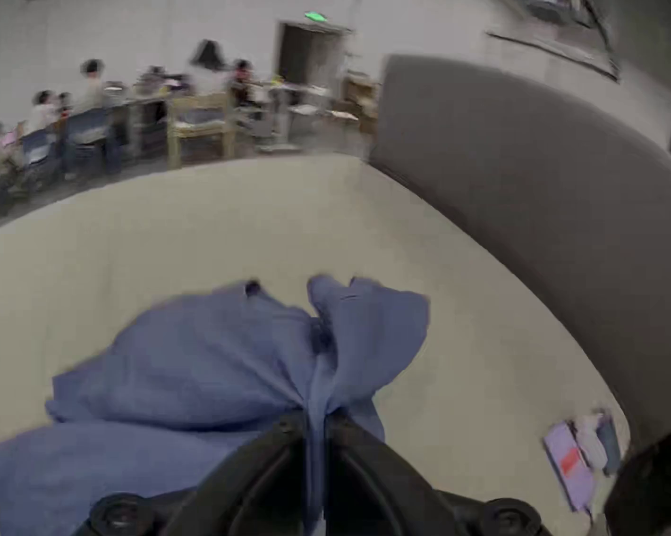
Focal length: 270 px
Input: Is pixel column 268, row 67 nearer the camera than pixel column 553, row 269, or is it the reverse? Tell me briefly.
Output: Pixel column 553, row 269, I think.
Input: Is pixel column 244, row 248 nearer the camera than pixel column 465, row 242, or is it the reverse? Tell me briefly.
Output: Pixel column 244, row 248, I think.
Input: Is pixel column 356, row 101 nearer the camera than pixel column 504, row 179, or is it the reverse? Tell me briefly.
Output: Pixel column 504, row 179, I think.
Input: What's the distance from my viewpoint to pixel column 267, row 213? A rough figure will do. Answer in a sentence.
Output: The depth is 672 mm.
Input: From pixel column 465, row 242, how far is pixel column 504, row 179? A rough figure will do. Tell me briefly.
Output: About 213 mm apart.
